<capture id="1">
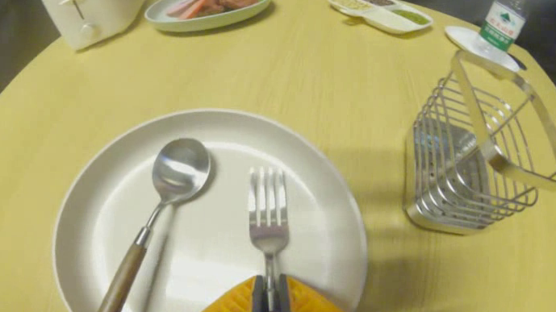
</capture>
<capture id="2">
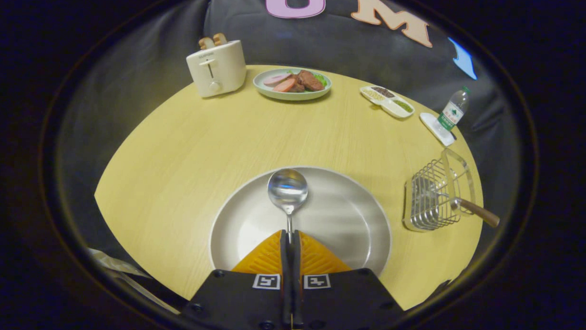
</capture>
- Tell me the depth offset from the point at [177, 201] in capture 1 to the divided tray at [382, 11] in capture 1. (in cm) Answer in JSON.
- {"estimate_cm": 17.8}
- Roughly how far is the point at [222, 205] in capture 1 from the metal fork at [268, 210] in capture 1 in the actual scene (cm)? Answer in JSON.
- {"estimate_cm": 3.4}
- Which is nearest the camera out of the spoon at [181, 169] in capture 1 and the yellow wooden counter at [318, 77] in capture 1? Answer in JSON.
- {"estimate": "spoon"}
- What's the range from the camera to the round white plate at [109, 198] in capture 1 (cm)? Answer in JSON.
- {"estimate_cm": 17.8}
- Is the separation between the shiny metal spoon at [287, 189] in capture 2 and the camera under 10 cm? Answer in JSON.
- {"estimate": false}
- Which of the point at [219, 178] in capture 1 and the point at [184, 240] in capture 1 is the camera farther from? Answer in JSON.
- {"estimate": "point at [219, 178] in capture 1"}
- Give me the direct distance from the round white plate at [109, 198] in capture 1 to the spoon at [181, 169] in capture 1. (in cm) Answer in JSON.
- {"estimate_cm": 6.9}
